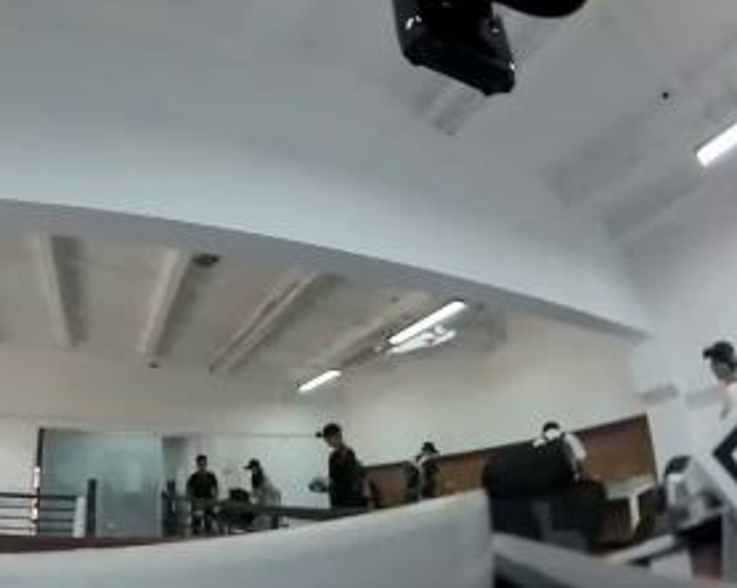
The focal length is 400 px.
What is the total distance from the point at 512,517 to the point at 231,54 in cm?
263.4

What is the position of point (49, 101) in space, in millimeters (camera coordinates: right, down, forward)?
(-1303, -922, 1311)

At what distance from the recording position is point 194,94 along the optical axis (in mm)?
1811

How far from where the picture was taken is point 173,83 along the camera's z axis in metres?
1.765

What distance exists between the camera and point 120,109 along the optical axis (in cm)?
151.1

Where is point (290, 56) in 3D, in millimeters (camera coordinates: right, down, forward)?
(-410, -1552, 2446)

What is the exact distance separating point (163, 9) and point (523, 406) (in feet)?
18.730

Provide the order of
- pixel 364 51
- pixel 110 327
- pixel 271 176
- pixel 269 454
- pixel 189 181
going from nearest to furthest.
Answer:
pixel 189 181 → pixel 271 176 → pixel 364 51 → pixel 110 327 → pixel 269 454

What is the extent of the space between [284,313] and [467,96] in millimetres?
3459

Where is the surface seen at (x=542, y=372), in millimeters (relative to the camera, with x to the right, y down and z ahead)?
(2316, 966, 5433)

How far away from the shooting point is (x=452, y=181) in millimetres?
2806

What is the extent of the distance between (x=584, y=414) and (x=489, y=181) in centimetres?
329.2

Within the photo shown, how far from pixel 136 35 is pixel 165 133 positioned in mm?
793

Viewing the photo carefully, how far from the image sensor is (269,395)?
6460 millimetres

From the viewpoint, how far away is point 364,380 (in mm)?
7419

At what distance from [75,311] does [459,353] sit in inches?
227.36

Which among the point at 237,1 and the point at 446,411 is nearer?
the point at 237,1

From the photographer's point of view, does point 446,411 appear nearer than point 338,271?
No

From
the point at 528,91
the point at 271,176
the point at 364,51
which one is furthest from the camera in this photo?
the point at 528,91

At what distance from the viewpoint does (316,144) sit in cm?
214.8

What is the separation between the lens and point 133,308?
4892 millimetres

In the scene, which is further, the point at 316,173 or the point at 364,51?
the point at 364,51

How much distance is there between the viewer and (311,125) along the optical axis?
7.223 feet
